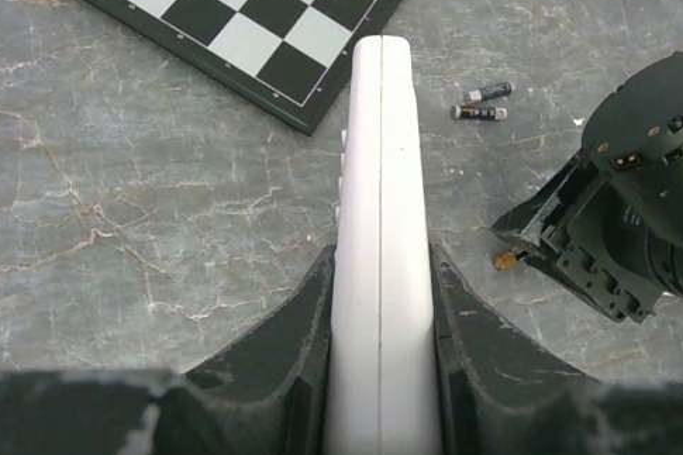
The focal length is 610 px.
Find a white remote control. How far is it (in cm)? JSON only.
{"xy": [380, 124], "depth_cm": 13.5}
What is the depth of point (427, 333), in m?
0.094
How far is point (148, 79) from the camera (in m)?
0.391
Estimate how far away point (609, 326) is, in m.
0.429
